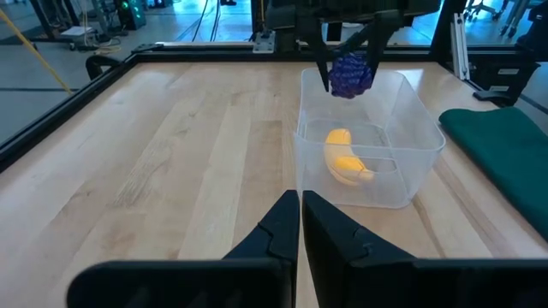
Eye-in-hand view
**Question:** distance from camera to the surface at (455, 95)?
**Answer:** 508 mm.

**Question:** In terms of distance to the camera, which is greater: the surface at (316, 204) or the surface at (293, 121)?
**Answer:** The surface at (293, 121).

**Question:** The surface at (233, 107) vs the surface at (391, 185): is the first one nearer the camera? Return a boolean.
**Answer:** False

**Question:** whether the surface at (71, 272) is farther from the viewer than the surface at (62, 71)
Return a boolean.
**Answer:** False

**Question:** How far do you reckon the surface at (316, 204) is from the surface at (62, 71)?
**Answer:** 3807 mm.

**Question:** If you stretched a string from the surface at (293, 121) straight to the surface at (391, 185), how long would it be?
**Answer:** 197 mm.

**Question:** Now find how far the surface at (71, 272) is from the surface at (233, 107).
**Answer:** 319 mm.

